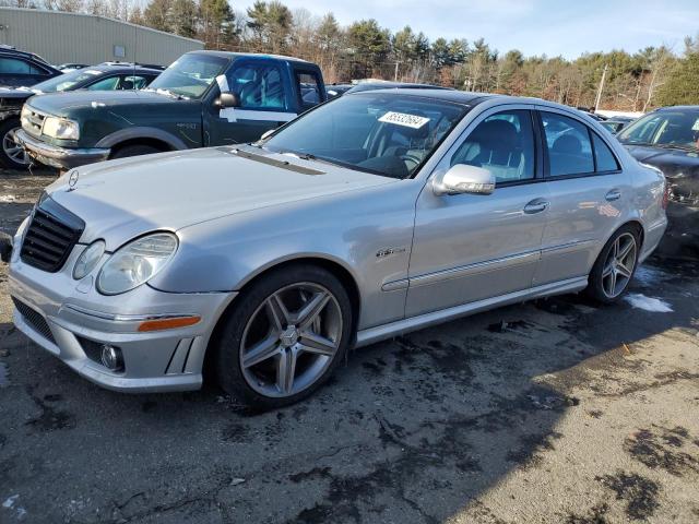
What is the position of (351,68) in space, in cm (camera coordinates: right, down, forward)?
(21, -2464, 7288)

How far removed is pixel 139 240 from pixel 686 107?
8.02 m

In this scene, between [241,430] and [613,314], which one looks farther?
[613,314]

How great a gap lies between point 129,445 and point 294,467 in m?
0.73

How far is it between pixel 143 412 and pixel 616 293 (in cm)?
396

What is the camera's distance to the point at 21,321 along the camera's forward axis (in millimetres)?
2828

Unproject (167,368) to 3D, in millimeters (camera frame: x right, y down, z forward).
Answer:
(-787, 461, 2482)

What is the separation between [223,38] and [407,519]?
68.0 meters

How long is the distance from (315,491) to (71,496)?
36.5 inches

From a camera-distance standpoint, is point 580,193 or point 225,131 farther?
point 225,131

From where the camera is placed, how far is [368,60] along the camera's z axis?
76312 mm

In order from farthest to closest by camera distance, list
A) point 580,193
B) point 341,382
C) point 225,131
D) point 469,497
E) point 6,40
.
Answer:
point 6,40
point 225,131
point 580,193
point 341,382
point 469,497

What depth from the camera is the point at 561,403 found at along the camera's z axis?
10.7ft

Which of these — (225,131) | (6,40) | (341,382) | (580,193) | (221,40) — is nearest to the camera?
(341,382)

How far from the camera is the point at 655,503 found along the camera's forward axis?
8.18 feet

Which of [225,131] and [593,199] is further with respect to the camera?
[225,131]

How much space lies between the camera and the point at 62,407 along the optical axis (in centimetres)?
270

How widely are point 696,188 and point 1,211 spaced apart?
7.35 metres

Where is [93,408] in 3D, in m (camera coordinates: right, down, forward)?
(-1.21, 0.70, 2.72)

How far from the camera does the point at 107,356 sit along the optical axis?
2443 mm

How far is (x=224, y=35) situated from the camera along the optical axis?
63.5 meters

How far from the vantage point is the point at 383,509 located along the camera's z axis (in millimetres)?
2273

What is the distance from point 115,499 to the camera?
85.9 inches
